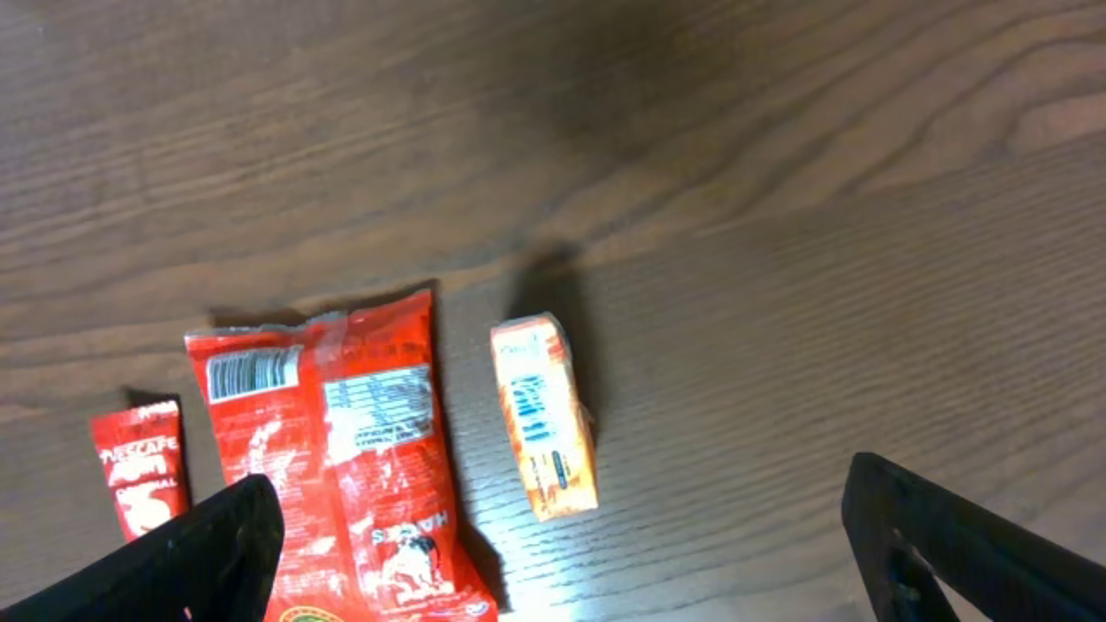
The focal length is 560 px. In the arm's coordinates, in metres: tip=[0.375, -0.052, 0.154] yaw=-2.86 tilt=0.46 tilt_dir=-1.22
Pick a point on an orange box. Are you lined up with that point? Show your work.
Orange box: at (546, 439)
Going straight down, the gripper lands at: (559, 412)
Error right in the picture ≈ -0.005 m
Error up in the picture ≈ -0.010 m
Picture right, in the arm's axes = (cos(yaw), sin(yaw)) = (cos(-2.86), sin(-2.86)) = (-0.961, -0.278)
Picture up, in the arm's axes = (-sin(yaw), cos(yaw)) = (0.278, -0.961)
Move = error right × picture right + error up × picture up = -0.005 × (-0.961, -0.278) + (-0.010) × (0.278, -0.961) = (0.002, 0.011) m
Target = tip + move = (0.375, -0.052) + (0.002, 0.011) = (0.377, -0.041) m
Distance to move = √(0.002² + 0.011²) = 0.011 m
Lined up (within 0.02 m)? 0.011 < 0.02, so yes
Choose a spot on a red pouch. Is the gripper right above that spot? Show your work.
Red pouch: at (339, 458)
Going straight down, the gripper lands at: (559, 412)
Error right in the picture ≈ -0.092 m
Error up in the picture ≈ -0.023 m
Picture right, in the arm's axes = (cos(yaw), sin(yaw)) = (cos(-2.86), sin(-2.86)) = (-0.961, -0.278)
Picture up, in the arm's axes = (-sin(yaw), cos(yaw)) = (0.278, -0.961)
Move = error right × picture right + error up × picture up = -0.092 × (-0.961, -0.278) + (-0.023) × (0.278, -0.961) = (0.082, 0.048) m
Target = tip + move = (0.375, -0.052) + (0.082, 0.048) = (0.457, -0.004) m
Distance to move = √(0.082² + 0.048²) = 0.095 m
Lined up (within 0.02 m)? 0.095 ≥ 0.02, so no
